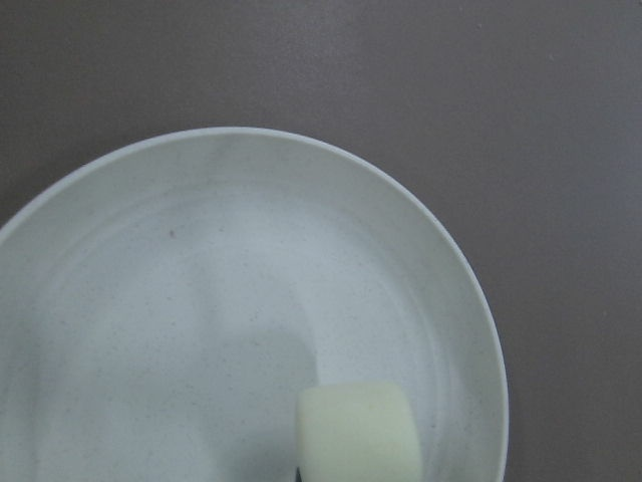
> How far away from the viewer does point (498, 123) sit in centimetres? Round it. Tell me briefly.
The depth is 25 cm.
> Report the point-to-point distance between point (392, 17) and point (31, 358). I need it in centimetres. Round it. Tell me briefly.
The distance is about 22 cm.
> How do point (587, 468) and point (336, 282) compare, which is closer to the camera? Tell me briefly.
Point (336, 282) is closest.
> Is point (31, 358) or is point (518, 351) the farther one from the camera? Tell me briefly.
point (518, 351)
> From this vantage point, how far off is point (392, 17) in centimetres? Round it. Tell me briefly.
That's 24 cm.
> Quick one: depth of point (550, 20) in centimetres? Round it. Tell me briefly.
Estimated at 28 cm.
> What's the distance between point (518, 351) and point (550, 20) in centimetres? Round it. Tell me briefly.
Around 20 cm, point to point.
